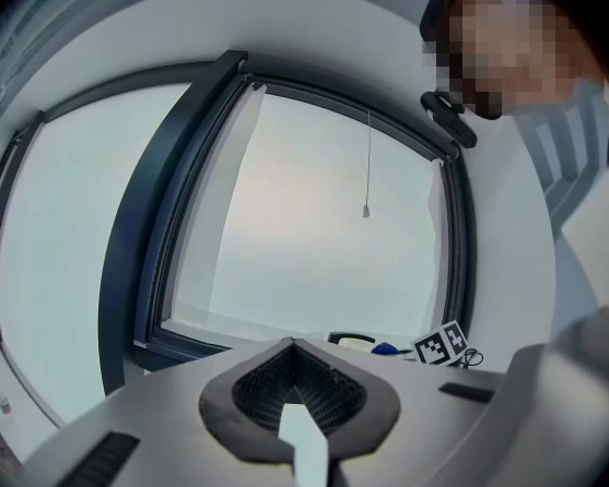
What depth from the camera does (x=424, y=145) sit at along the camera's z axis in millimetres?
485

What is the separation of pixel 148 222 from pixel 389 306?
1.956 ft

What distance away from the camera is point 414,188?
0.500 m

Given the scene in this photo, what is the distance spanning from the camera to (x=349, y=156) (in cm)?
46.1

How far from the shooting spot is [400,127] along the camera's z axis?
45.0 cm

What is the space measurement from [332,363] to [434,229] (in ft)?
2.010

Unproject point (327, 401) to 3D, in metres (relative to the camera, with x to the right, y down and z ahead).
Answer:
(0.014, 0.082, 0.065)

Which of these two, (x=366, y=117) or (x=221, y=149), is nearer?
(x=221, y=149)

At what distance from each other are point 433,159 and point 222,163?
2.430 ft

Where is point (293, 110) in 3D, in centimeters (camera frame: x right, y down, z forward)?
(-2.8, -42.7, 45.5)

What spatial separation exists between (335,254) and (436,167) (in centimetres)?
56.3

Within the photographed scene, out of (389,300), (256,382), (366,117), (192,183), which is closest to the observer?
(256,382)

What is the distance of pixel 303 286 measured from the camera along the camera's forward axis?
0.373 meters

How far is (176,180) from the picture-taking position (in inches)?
10.69

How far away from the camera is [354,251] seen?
0.413 meters

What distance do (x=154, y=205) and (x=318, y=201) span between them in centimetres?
36.4

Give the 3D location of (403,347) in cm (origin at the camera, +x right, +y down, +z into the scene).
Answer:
(30.5, 30.6, 40.3)

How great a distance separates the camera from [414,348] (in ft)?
0.755

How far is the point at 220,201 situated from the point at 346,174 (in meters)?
0.341

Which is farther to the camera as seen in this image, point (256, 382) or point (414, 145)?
point (414, 145)

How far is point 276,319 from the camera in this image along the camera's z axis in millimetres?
348

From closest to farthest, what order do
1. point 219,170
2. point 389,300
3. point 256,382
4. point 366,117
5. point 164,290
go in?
1. point 256,382
2. point 164,290
3. point 219,170
4. point 389,300
5. point 366,117

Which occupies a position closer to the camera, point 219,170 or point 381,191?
point 219,170
